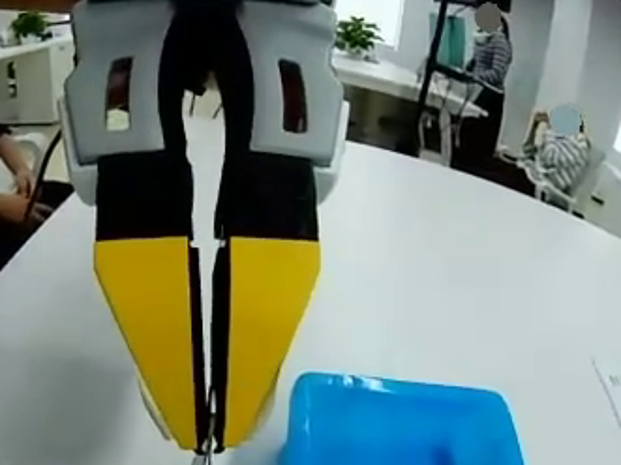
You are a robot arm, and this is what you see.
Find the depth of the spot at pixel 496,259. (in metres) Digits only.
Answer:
0.449
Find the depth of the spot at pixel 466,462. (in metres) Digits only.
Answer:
0.188
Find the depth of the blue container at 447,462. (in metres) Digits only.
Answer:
0.197
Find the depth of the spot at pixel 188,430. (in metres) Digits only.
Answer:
0.073
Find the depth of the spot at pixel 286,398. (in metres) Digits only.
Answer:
0.218
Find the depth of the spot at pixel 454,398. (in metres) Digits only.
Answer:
0.186
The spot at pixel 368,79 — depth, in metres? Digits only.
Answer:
1.997
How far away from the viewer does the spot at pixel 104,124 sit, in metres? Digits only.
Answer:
0.086
